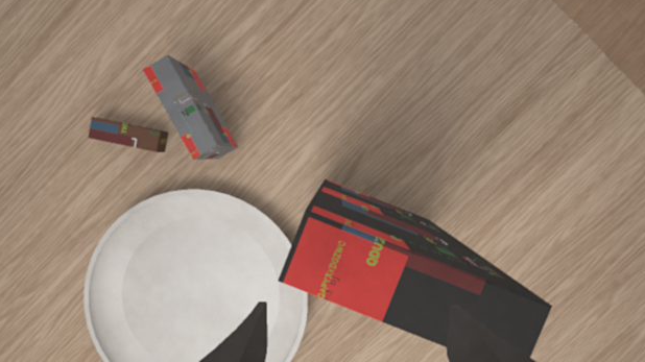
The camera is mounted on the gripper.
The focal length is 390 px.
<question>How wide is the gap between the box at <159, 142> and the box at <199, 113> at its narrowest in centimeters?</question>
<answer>2.6</answer>
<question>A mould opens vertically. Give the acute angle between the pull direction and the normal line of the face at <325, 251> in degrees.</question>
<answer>0</answer>
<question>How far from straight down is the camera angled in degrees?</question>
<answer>4</answer>
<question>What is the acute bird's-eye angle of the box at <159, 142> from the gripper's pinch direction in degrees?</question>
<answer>10</answer>
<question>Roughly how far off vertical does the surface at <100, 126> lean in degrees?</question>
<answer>90</answer>
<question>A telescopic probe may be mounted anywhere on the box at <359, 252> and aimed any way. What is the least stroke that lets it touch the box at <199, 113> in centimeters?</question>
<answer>8.0</answer>
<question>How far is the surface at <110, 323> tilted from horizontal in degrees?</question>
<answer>23</answer>
